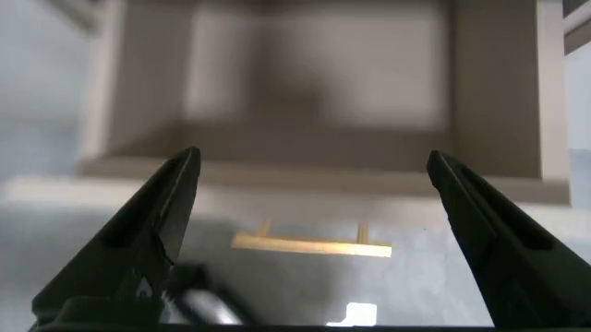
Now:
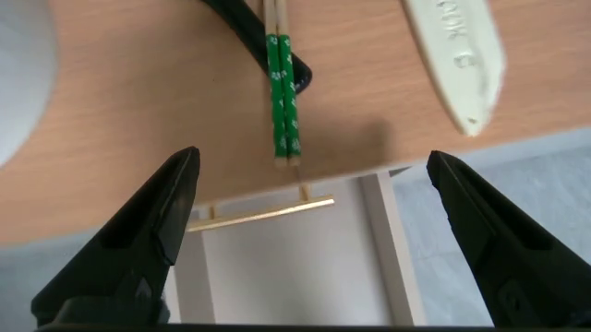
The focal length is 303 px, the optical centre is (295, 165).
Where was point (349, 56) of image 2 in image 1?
out of view
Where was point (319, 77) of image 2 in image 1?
out of view
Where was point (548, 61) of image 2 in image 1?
out of view
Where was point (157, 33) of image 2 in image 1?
out of view
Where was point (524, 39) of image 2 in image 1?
out of view
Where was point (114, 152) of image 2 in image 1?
out of view
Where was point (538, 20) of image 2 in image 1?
out of view
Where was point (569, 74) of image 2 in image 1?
out of view
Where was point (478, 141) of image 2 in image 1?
out of view
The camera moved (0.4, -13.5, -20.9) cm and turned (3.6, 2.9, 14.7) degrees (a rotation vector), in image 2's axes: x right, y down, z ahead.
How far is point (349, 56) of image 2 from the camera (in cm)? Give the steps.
Match in image 1: out of view, so can't triangulate
Depth: about 18.9 cm
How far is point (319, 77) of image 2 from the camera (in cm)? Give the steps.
Match in image 1: out of view, so can't triangulate
Depth: about 18.9 cm
